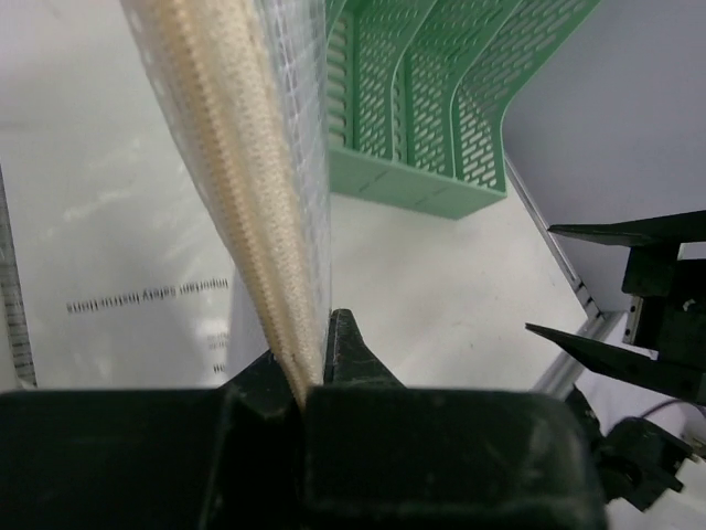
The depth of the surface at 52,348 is 329 mm.
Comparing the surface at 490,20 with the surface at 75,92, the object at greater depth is the surface at 490,20.
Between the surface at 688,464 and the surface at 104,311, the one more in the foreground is the surface at 104,311.
